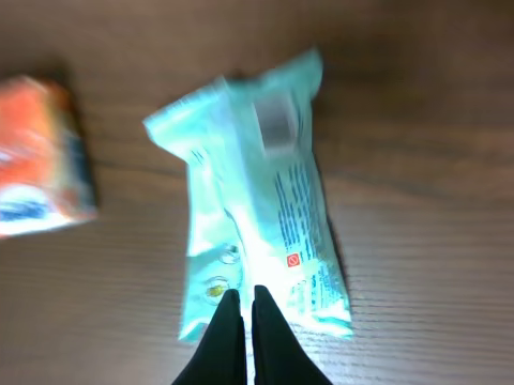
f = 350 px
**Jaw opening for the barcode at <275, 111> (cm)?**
1.7

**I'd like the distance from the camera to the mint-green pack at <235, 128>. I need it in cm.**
15.8

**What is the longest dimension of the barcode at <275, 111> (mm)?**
24

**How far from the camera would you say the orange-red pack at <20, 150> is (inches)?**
6.5

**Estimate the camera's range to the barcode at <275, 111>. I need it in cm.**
15.7

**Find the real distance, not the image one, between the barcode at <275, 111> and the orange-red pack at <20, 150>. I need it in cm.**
12.2

